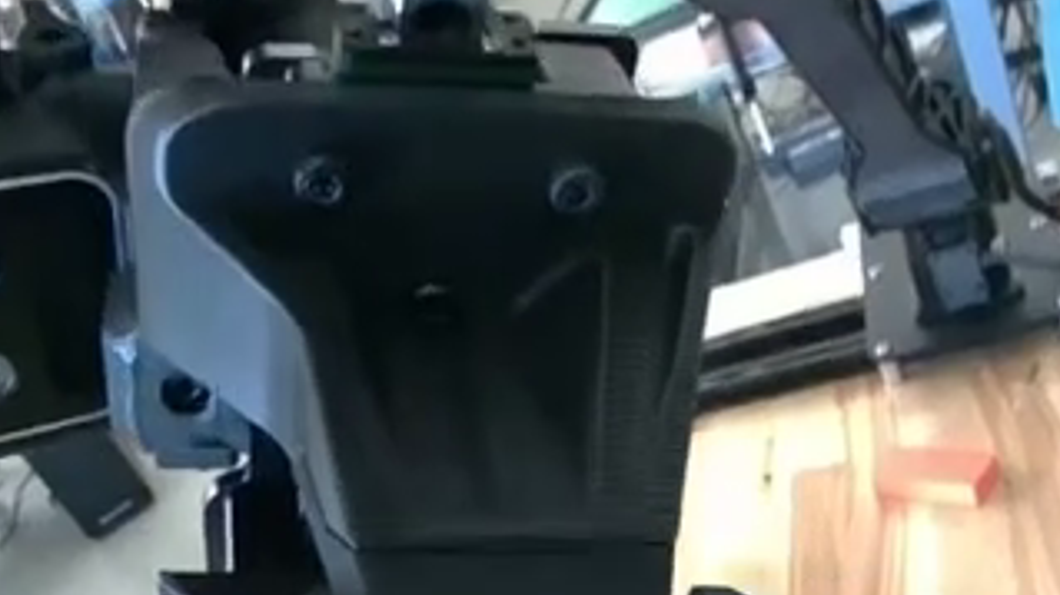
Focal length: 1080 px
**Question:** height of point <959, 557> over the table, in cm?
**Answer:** 0.0

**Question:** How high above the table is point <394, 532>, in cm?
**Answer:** 36.9

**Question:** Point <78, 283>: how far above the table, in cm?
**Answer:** 38.8

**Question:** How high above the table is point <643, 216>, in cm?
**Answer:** 37.4

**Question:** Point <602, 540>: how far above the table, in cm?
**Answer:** 36.0

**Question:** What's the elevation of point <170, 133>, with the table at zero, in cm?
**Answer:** 40.3

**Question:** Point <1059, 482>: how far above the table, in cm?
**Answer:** 0.0

